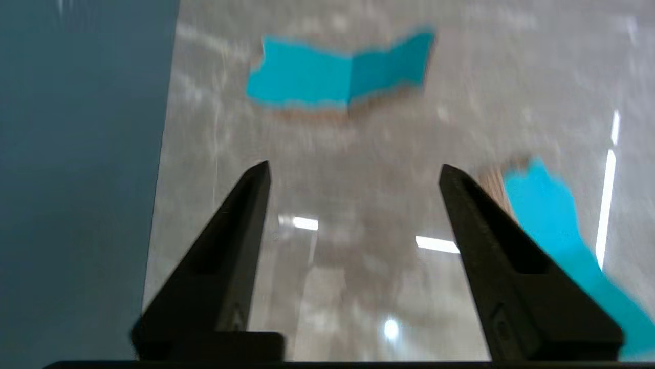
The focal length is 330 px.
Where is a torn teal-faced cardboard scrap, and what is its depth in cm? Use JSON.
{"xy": [308, 77], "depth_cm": 21.8}
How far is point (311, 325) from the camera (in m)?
0.207
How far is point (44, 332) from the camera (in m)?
0.143
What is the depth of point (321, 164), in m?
0.213
